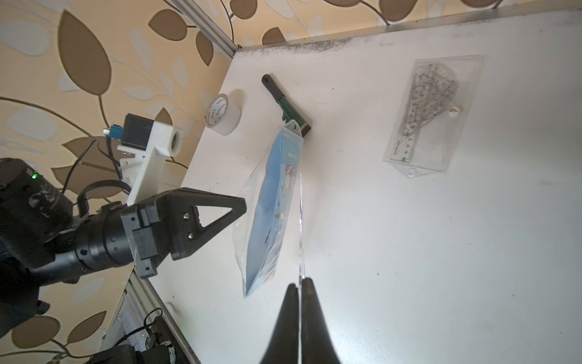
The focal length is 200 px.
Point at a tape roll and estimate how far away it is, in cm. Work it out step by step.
Location: (223, 115)
Opposite edges: (214, 130), (230, 102)
Apparent size = √((230 - 214)² + (130 - 102)²) = 32 px
Physical size ≈ 8.1 cm
Depth = focal length × physical size / apparent size = 200 × 8.1 / 32 = 50.6 cm
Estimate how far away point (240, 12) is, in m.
0.525
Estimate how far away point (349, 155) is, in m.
0.360
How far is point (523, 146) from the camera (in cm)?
24.5
